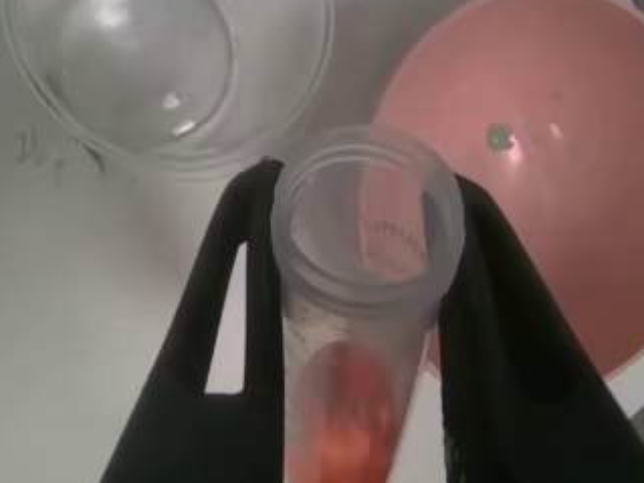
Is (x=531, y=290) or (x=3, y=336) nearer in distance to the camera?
(x=531, y=290)

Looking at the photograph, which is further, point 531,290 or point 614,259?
point 614,259

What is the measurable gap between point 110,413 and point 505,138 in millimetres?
208

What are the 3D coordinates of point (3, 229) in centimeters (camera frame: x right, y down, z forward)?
(-12.1, -0.5, 24.3)

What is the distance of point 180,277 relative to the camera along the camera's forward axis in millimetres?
269

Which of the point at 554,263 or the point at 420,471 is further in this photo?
the point at 420,471

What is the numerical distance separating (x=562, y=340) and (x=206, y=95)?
20.3cm

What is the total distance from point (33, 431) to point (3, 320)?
0.153 feet

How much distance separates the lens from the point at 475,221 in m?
0.108

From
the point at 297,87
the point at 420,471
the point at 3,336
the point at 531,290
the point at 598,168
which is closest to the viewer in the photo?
the point at 531,290

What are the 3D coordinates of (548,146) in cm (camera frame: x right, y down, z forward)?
(10.3, -4.3, 30.0)

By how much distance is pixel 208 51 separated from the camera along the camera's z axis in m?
0.258

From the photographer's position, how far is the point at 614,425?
76 mm

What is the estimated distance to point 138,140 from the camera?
25.4 cm

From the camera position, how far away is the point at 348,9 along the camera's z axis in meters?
0.278

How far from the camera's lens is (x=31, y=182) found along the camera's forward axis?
9.62 inches

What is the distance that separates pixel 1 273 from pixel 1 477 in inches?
3.21

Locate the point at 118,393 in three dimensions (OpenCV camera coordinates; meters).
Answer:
(-0.083, 0.062, 0.267)

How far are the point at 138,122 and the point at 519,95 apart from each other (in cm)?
16.5

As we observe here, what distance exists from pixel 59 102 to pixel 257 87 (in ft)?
0.254

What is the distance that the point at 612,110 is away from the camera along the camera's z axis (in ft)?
0.922

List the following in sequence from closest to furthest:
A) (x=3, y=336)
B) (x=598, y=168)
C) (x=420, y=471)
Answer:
(x=3, y=336)
(x=598, y=168)
(x=420, y=471)

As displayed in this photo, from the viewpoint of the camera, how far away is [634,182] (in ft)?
0.936
